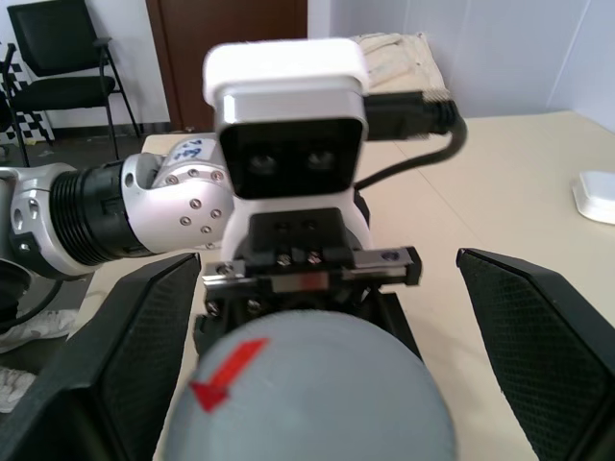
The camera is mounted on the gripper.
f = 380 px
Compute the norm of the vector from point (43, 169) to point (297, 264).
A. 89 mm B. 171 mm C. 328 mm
B
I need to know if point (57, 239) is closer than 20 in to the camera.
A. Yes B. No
A
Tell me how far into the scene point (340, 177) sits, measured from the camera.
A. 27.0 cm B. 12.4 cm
B
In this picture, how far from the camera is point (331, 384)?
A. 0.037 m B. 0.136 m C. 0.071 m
C
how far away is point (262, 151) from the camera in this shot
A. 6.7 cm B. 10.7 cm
B
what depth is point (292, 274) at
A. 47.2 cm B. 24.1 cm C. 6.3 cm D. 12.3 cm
D
